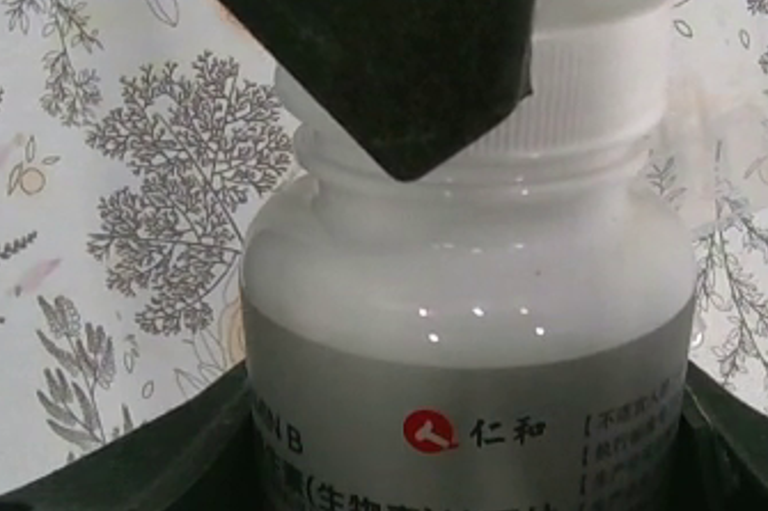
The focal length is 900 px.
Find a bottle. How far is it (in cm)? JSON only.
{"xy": [468, 335], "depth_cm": 8.0}
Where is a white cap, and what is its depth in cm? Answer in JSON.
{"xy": [601, 40], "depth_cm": 7.7}
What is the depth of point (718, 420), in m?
0.101
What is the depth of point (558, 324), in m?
0.081
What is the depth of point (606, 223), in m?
0.086
